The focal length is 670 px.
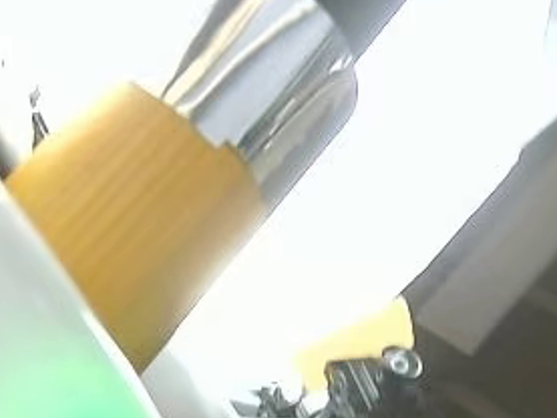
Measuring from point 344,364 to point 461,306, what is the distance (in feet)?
6.881

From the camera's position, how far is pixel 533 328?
2500mm

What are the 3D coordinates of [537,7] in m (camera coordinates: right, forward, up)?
(0.218, 0.641, 0.167)

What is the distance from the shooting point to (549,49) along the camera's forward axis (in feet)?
2.309

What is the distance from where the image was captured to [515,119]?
2.419 ft

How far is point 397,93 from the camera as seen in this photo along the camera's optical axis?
1.811 ft

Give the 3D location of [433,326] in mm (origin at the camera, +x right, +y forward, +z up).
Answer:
(521, 2323, -403)

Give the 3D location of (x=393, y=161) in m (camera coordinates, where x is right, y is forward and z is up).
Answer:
(0.094, 0.602, 0.037)

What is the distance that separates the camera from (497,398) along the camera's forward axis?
2418 mm

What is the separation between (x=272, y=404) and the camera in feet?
1.274

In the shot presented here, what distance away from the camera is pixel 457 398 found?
96.52 inches

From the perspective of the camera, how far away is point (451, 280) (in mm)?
2368

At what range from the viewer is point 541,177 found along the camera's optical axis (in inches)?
95.72
